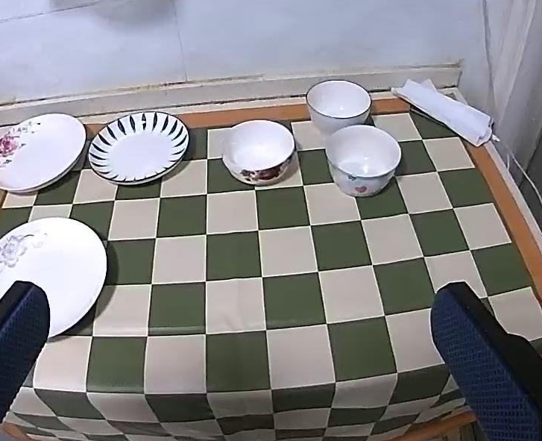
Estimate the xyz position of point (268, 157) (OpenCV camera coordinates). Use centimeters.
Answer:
(-0.3, -9.8, 72.1)

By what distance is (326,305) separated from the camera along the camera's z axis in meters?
0.588

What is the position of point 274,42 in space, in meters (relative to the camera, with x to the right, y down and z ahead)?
(0.009, -0.317, 0.789)

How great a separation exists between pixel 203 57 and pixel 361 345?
0.567 metres

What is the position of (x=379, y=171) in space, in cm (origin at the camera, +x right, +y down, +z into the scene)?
(16.6, -7.1, 68.9)

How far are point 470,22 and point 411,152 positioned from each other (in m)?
0.299

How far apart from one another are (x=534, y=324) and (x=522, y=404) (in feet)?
1.869

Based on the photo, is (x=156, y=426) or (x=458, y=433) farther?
(x=458, y=433)

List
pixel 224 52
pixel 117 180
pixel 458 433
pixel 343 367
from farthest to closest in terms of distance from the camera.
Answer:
pixel 458 433 > pixel 224 52 > pixel 117 180 > pixel 343 367

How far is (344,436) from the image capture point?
69.2 centimetres

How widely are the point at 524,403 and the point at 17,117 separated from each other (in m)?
0.988

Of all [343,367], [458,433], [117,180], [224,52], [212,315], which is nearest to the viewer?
[343,367]

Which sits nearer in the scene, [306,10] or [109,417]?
[109,417]

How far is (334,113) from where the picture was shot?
2.551ft

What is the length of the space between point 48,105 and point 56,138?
8.6 cm

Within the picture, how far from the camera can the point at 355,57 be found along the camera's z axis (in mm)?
827

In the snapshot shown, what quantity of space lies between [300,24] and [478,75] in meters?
0.387

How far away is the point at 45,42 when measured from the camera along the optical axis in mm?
733

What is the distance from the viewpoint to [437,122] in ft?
2.643

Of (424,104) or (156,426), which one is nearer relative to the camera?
(156,426)

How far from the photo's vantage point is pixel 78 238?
65.1 cm

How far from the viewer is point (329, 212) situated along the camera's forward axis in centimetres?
68.5

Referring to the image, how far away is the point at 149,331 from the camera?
0.568 meters
